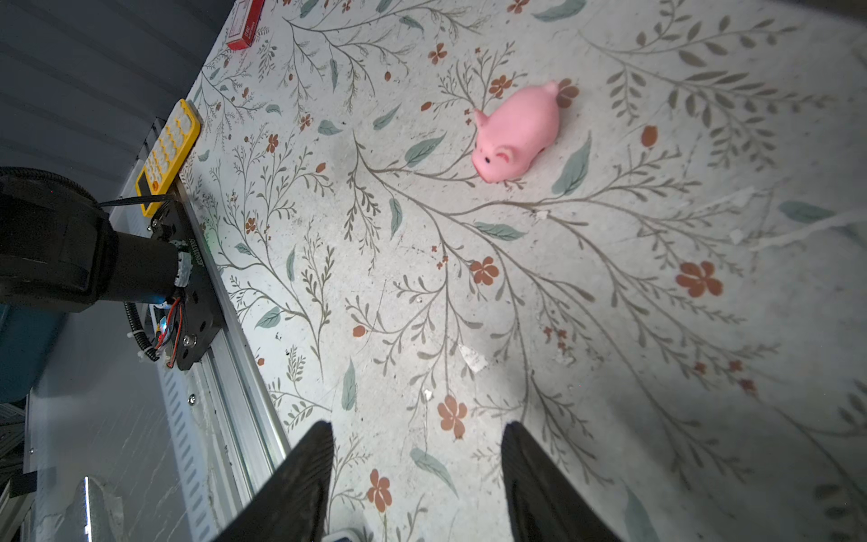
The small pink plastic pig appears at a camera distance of 5.6 in.
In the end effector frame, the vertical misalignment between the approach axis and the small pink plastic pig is 3.0 in up.
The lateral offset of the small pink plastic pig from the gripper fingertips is 2.0 in to the right.
